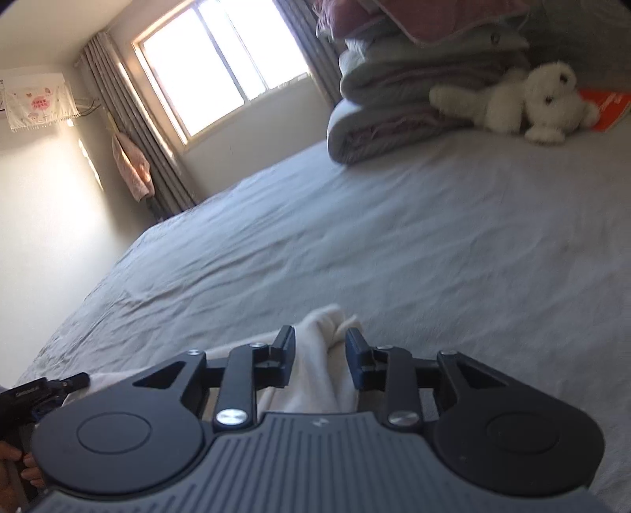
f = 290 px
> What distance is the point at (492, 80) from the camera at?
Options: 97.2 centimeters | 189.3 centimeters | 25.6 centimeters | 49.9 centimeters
49.9 centimeters
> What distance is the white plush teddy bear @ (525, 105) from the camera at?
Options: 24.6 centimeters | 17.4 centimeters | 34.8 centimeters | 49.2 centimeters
34.8 centimeters
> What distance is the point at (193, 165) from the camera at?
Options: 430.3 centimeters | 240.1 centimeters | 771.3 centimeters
240.1 centimeters
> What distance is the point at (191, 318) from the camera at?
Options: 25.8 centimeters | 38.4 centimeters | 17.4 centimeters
38.4 centimeters
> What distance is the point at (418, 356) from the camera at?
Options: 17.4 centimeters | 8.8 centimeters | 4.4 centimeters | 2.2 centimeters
17.4 centimeters
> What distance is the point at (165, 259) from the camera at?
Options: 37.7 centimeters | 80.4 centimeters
80.4 centimeters
